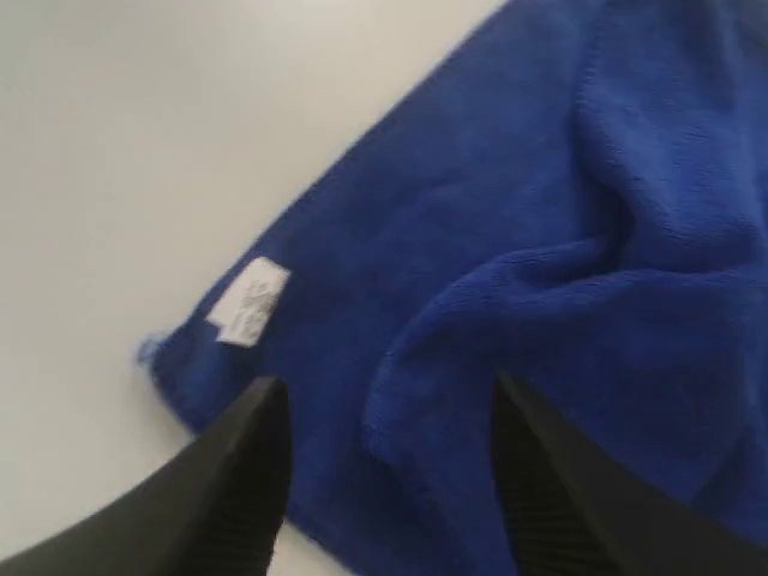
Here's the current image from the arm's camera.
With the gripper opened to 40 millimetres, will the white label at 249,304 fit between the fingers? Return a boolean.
True

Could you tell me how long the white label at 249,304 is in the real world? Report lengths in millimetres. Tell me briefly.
Roughly 33 millimetres.

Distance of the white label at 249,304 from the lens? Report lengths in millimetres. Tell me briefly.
About 202 millimetres from the camera.

